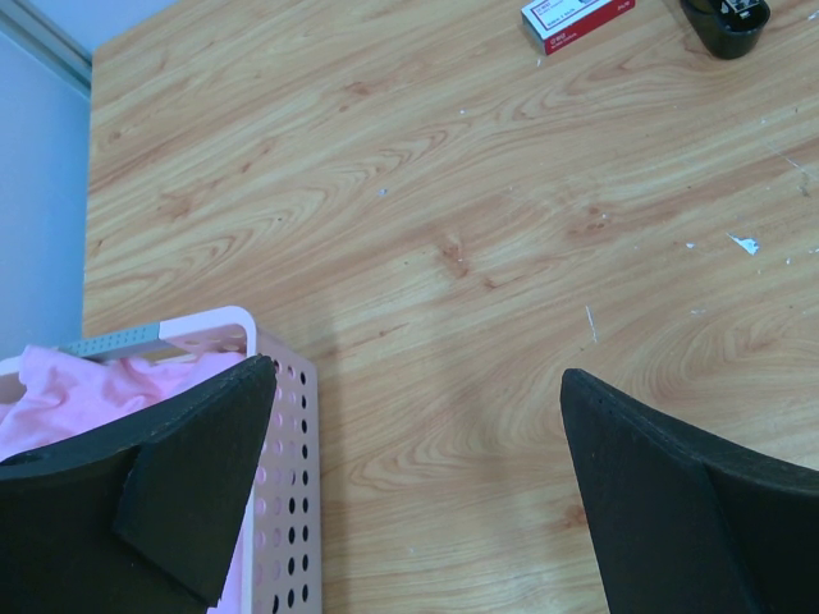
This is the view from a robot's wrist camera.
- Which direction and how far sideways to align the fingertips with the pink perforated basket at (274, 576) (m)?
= 0.069 left
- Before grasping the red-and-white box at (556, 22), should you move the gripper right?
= Yes
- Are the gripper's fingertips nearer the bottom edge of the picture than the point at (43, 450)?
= No
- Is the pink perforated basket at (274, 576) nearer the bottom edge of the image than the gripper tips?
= Yes
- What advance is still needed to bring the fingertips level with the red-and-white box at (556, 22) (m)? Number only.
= 0.298
